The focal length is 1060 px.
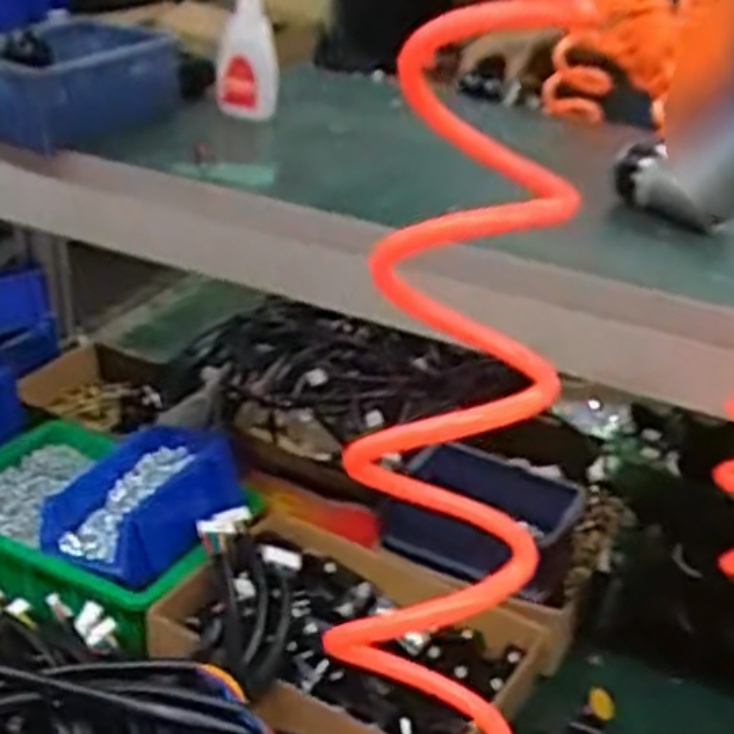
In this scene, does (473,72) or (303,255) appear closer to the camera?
(303,255)

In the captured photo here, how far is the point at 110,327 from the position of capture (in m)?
1.321

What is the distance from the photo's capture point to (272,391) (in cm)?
102.8

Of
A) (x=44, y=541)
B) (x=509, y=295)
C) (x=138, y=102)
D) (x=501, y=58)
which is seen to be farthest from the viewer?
(x=501, y=58)

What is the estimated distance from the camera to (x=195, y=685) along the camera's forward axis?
68.2 cm

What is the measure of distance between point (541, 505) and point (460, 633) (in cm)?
13.6

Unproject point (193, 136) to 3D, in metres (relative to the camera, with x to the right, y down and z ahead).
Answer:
(-0.118, -0.156, 0.729)

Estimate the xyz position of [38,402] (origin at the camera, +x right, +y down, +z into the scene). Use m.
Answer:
(-0.347, 0.038, 1.117)

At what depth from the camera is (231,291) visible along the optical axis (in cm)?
128.5

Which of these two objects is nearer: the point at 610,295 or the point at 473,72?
the point at 610,295

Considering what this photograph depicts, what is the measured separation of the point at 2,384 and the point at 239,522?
268mm

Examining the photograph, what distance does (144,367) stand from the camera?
1.141m

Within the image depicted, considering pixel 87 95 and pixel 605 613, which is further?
pixel 605 613

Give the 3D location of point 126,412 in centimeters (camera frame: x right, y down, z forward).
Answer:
(-25.2, 4.8, 111.1)

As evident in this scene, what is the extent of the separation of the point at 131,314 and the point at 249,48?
672mm

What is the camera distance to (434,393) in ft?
3.325

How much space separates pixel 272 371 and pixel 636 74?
1.382ft

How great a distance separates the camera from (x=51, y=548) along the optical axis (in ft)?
2.797

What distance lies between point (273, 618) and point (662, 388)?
0.384m

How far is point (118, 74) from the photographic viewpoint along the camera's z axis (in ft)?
2.220

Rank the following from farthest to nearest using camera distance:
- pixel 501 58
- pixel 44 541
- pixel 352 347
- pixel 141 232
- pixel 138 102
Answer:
pixel 501 58 → pixel 352 347 → pixel 44 541 → pixel 138 102 → pixel 141 232

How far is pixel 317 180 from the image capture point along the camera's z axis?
27.45 inches

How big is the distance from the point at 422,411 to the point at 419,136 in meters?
0.385
